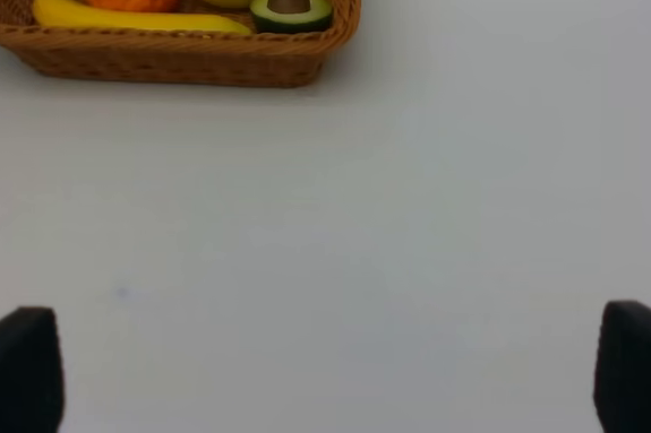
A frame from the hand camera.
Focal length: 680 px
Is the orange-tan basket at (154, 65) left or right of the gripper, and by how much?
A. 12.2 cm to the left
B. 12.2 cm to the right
A.

